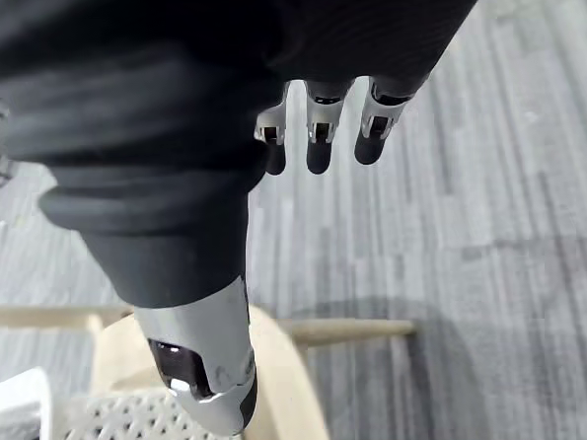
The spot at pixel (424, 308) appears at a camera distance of 559 mm.
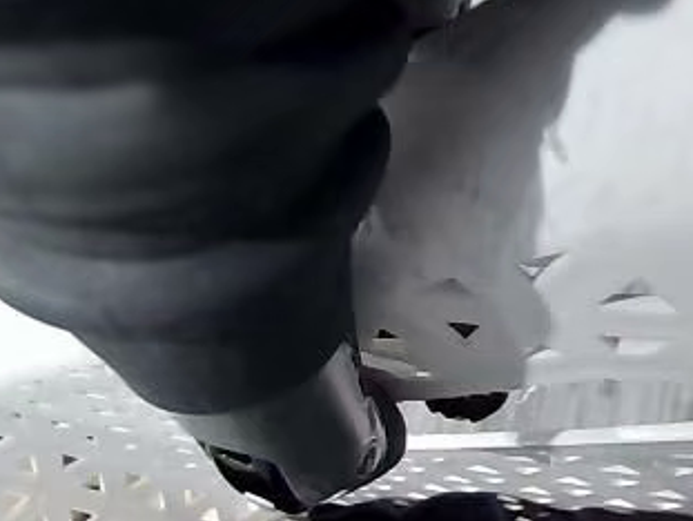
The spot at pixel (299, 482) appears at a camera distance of 86 mm.
